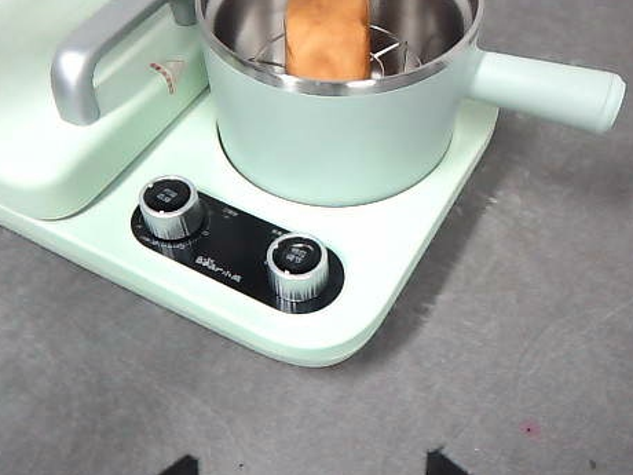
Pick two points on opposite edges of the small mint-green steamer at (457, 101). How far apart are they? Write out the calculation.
Physical size: about 21.9 cm
Edges: (215, 101), (621, 101)
Size in pixels = 621 - 215 = 406 px
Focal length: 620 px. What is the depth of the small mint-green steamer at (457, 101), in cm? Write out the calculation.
Depth = focal length * physical size / size in pixels = 620 * 21.9 / 406 = 33.4 cm
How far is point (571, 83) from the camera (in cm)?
33.1
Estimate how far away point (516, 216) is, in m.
0.442
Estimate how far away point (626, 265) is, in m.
0.418
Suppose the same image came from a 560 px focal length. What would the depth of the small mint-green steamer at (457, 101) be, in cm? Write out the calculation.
Depth = focal length * physical size / size in pixels = 560 * 21.9 / 406 = 30.2 cm
